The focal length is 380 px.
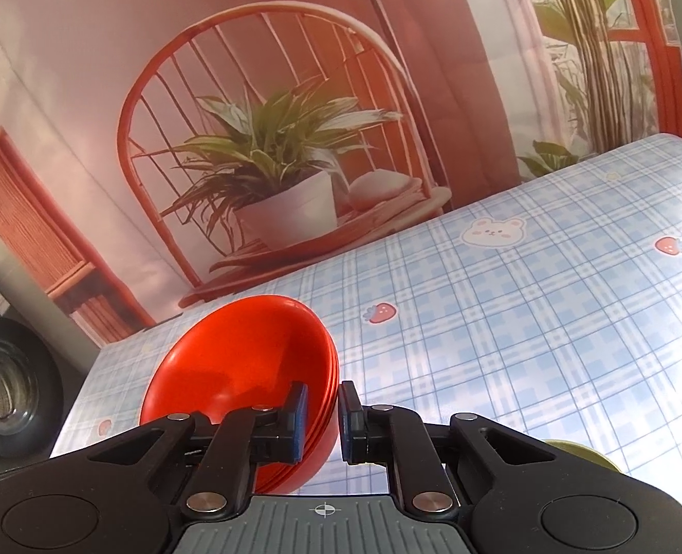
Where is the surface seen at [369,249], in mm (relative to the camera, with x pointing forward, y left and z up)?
(441, -33, 32)

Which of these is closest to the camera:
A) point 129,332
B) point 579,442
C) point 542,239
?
point 579,442

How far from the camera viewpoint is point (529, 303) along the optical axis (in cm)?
27.4

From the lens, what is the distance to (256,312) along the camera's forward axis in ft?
0.627

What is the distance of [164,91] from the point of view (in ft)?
1.360

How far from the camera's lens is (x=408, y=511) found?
5.3 centimetres

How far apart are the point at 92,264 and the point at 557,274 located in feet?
2.179

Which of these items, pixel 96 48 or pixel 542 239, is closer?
pixel 542 239

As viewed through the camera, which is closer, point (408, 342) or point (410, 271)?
point (408, 342)

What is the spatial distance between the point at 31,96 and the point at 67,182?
15.6cm

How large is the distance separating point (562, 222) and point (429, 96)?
243mm

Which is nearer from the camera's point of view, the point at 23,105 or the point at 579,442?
the point at 579,442

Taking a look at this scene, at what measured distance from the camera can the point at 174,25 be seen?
365 millimetres

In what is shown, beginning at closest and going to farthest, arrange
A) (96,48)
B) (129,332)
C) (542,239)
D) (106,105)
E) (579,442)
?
(579,442) → (542,239) → (96,48) → (106,105) → (129,332)

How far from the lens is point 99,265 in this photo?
22.15 inches

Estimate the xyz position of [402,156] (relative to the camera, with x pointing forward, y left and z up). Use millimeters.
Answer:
(504, -85, 165)

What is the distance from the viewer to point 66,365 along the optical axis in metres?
1.173

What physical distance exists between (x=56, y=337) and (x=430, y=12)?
59.57 inches

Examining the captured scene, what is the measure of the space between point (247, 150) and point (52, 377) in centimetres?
119.7

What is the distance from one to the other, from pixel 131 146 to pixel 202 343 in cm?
40.2

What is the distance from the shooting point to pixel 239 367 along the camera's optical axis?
0.198 m

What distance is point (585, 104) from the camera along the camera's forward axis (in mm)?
441

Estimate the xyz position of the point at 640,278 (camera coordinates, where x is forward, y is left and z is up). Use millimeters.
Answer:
(234, -236, 3)
